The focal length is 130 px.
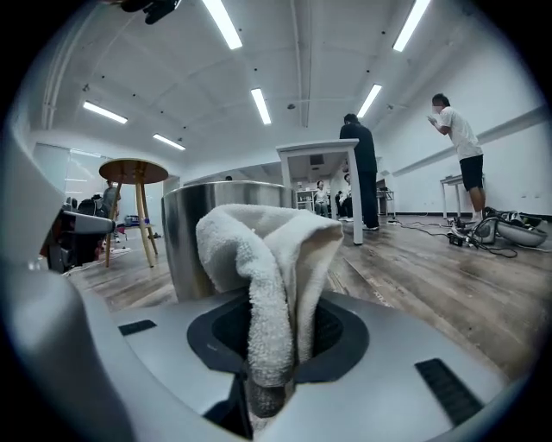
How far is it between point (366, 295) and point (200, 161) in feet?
20.251

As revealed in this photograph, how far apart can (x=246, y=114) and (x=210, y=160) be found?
7.530 ft

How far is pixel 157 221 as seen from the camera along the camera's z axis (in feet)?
11.977

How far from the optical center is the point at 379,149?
11.878ft

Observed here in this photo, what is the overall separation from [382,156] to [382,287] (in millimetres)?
5407

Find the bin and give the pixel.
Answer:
(183, 237)

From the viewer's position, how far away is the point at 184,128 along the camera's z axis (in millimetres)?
3416

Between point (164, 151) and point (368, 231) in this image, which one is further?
point (164, 151)

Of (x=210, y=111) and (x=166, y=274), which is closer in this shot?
(x=166, y=274)

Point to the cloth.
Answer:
[269,277]

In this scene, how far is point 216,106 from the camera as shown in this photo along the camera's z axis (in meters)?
2.886

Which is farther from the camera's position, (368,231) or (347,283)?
(368,231)

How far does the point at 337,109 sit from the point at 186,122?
485.3 cm

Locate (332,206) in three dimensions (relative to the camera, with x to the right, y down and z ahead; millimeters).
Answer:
(682, -182, 1551)

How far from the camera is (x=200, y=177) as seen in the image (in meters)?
4.740

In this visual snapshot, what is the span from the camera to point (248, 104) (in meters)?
3.014

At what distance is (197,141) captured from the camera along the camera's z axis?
4.364 metres

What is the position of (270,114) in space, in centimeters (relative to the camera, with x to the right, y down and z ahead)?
(-23.6, -338.4, 344.2)

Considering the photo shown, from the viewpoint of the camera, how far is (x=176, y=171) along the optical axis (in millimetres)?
4363
